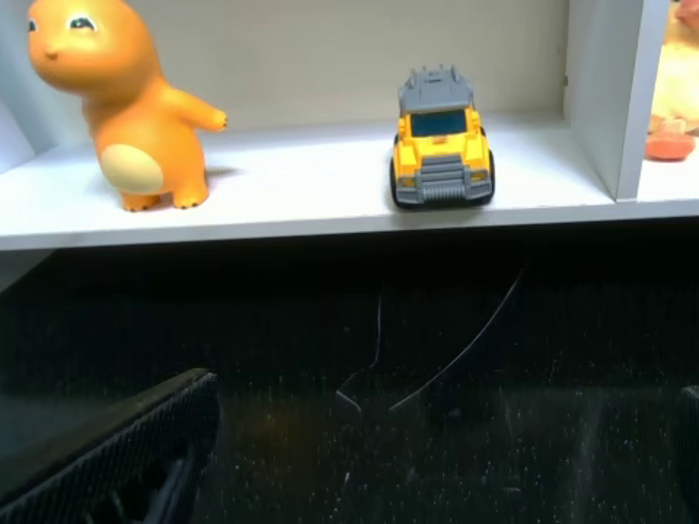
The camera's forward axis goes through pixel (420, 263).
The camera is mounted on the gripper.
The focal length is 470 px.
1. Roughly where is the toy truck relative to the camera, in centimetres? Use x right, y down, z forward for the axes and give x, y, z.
(1.2, -5.4, 26.5)
